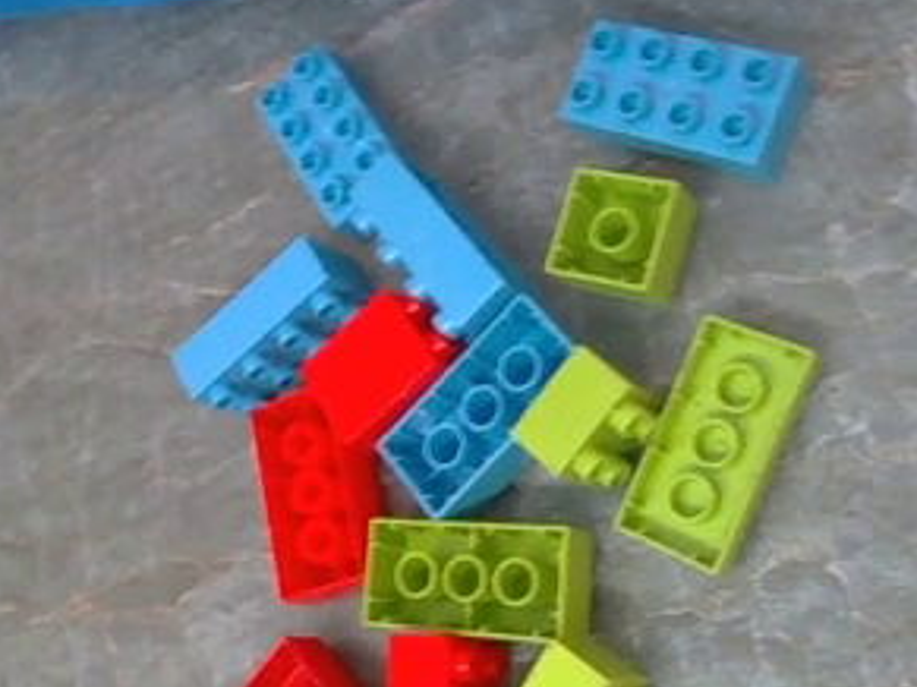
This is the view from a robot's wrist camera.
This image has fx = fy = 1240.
The true length of the lime green brick located at x=729, y=417, not its pixel size, is 65 millimeters.
The real-world length of the small light blue brick located at x=660, y=92 comes to approximately 66 millimeters.
The real-world width of the lime green brick located at x=729, y=417 is close to 33 millimeters.
The estimated distance from the longer lime brick located at x=499, y=581 to the small light blue brick located at x=660, y=92 is 146 millimeters.
The real width of the longer lime brick located at x=499, y=581 is roughly 31 millimeters.
As far as I can tell, the small light blue brick located at x=660, y=92 is 351 millimeters from the camera.
A gripper closing on the small light blue brick located at x=660, y=92 needs an opening of about 33 millimeters.
